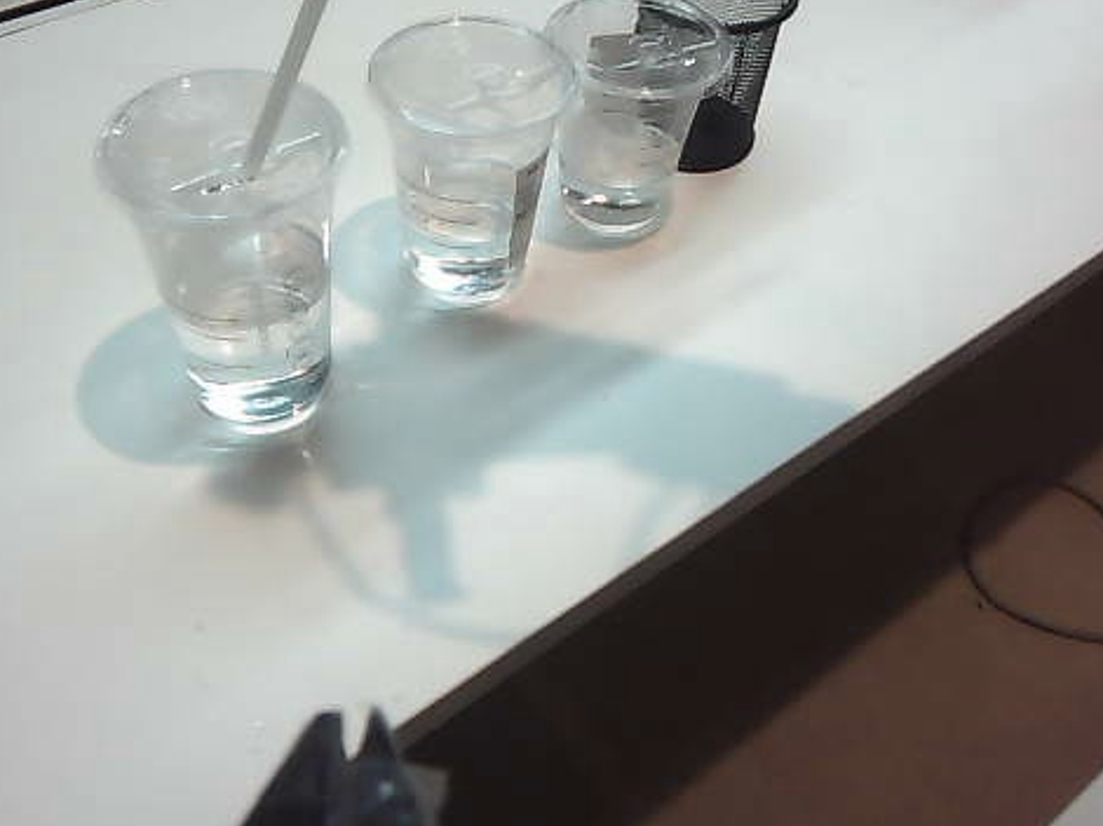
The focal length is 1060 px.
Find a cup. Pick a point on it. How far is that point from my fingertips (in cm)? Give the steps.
Where the fingertips would meet: pixel (349, 756), depth: about 9.5 cm
Cup: pixel (238, 249), depth: about 40.4 cm
Ahead = object depth - fingertip depth = 40.4 - 9.5 = 30.9 cm
Right of the fingertips: about -7.3 cm
Down from the fingertips: about -6.8 cm
Distance = sqrt(ahead^2 + right^2 + down^2) = sqrt(30.9^2 + (-7.3)^2 + (-6.8)^2) = 32.5 cm
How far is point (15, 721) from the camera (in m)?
0.404
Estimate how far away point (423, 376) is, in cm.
52.6
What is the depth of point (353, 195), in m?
0.619
